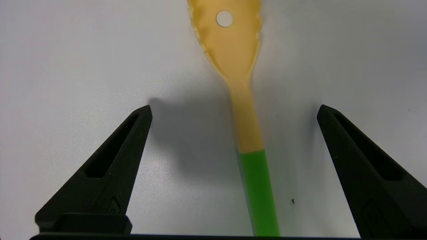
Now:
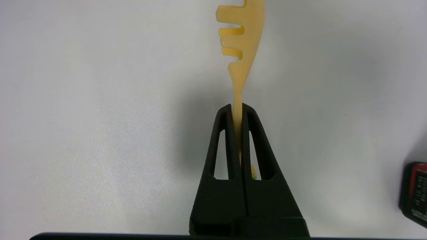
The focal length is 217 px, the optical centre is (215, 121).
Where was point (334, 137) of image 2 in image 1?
[389, 135]
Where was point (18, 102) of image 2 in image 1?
[34, 83]
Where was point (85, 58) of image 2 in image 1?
[107, 35]
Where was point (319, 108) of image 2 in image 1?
[375, 101]
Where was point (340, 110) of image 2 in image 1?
[400, 104]
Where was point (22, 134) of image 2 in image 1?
[39, 119]
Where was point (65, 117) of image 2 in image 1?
[84, 102]
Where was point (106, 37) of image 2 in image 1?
[130, 10]
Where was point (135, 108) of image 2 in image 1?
[162, 94]
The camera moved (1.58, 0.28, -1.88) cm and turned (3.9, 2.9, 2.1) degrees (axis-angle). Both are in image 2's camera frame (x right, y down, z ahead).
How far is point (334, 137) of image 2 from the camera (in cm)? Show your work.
Match in image 1: (389, 135)
Lens distortion: small
With the camera's turn undone = (389, 135) rotated by (-3.9, -2.9, -2.1) degrees = (373, 143)
Shift in x = 373 − 334 = 39 px
Pixels from centre = 373 − 215 = 158 px
Depth = (focal length × move right − pixels from centre × move ahead) / shift = (217 × 1.58 − 158 × (-1.88)) / 39 = (342.86 − (-297.04)) / 39 = 639.9 / 39 = 16.4 cm
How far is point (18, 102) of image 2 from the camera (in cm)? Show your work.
Match in image 1: (34, 83)
Lens distortion: small
With the camera's turn undone = (34, 83) rotated by (-3.9, -2.9, -2.1) degrees = (15, 104)
Shift in x = 15 − 18 = -3 px, too small to triangulate
Depth ≈ 14.5 cm
